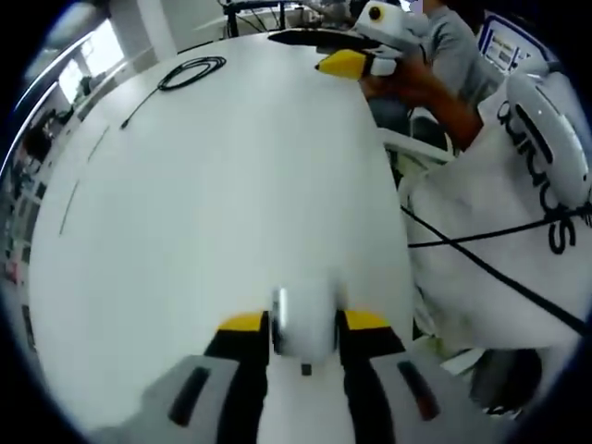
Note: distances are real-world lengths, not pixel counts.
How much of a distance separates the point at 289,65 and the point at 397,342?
404 mm

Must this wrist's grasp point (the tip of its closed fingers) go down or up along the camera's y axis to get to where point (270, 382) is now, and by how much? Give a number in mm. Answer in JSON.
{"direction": "down", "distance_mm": 66}

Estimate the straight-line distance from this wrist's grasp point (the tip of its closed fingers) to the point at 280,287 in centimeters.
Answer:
1.5

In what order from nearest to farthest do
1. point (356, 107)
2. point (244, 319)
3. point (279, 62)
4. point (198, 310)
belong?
1. point (244, 319)
2. point (198, 310)
3. point (356, 107)
4. point (279, 62)

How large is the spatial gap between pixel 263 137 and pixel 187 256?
0.457 feet

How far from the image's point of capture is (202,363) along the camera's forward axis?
0.172ft

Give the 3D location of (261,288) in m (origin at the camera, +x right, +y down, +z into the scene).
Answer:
(-0.028, 0.048, 0.133)

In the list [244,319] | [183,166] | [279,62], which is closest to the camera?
[244,319]

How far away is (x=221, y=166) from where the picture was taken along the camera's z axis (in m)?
0.177

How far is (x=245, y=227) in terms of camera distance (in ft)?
0.498

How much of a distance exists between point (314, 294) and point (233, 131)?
0.628 feet

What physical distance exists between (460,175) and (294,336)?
33.3cm

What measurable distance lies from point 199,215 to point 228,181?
0.040 meters

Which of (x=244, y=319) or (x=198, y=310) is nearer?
(x=244, y=319)

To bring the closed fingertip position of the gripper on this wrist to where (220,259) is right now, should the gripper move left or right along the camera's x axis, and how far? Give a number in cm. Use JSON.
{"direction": "left", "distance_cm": 6.0}

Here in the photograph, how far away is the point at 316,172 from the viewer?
171 mm

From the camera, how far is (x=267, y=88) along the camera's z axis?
0.773 feet

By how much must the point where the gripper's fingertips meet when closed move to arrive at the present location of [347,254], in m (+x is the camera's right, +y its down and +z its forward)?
(0.038, -0.026, 0.018)

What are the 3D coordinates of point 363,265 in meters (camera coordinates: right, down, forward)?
(0.047, 0.033, 0.138)

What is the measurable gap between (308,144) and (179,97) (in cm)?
28.1

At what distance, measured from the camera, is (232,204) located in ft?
0.525

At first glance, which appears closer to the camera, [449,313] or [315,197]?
[315,197]

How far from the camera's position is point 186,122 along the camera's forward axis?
8.41 inches

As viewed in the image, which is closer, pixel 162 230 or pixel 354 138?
pixel 162 230

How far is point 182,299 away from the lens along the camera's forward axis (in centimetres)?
12.8

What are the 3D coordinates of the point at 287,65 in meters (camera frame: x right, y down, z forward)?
(-0.024, -0.288, 0.274)

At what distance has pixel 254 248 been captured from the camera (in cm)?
14.5
